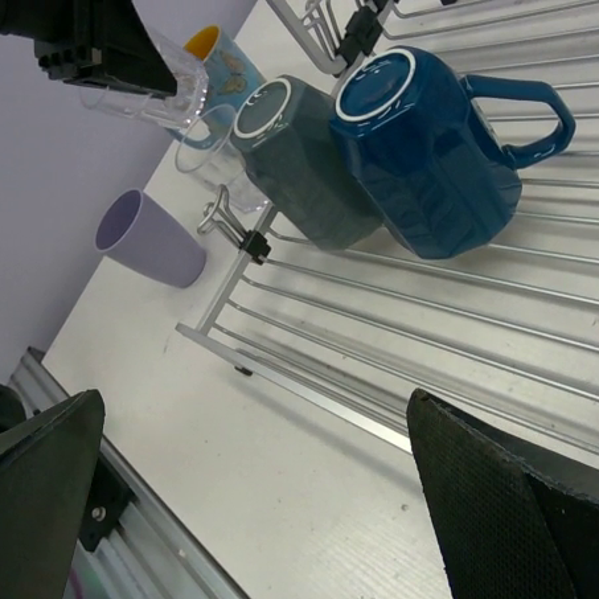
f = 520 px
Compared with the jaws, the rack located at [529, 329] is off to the right.
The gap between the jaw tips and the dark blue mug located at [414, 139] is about 17.7 cm.
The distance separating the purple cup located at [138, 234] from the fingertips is 39.9 cm.
